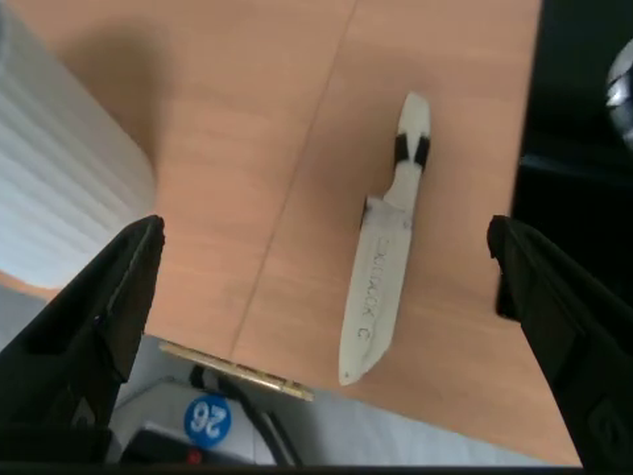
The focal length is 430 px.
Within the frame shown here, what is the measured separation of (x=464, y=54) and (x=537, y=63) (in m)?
0.072

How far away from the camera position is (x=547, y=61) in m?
0.449

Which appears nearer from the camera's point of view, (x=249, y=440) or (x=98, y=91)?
(x=98, y=91)

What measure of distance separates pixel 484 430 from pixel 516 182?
21.7 centimetres

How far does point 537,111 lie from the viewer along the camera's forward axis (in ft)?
1.409

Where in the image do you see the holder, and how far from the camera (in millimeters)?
[9,172], 257 millimeters

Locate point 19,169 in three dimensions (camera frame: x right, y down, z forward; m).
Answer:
(-0.188, -0.043, 0.261)

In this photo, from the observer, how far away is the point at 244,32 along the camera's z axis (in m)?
0.483

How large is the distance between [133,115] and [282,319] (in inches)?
10.80

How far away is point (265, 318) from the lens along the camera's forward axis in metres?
0.372

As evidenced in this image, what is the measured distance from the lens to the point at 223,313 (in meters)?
0.375

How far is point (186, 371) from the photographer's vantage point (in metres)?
1.142

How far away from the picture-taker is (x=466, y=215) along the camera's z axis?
39.7 cm

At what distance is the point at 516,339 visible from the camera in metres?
0.359

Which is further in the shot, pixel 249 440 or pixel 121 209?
pixel 249 440

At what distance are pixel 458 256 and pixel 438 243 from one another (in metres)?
0.020

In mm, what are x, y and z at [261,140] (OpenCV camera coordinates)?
(-57, -99, 434)

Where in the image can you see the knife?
[387,251]

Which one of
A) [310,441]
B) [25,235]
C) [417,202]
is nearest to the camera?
[25,235]
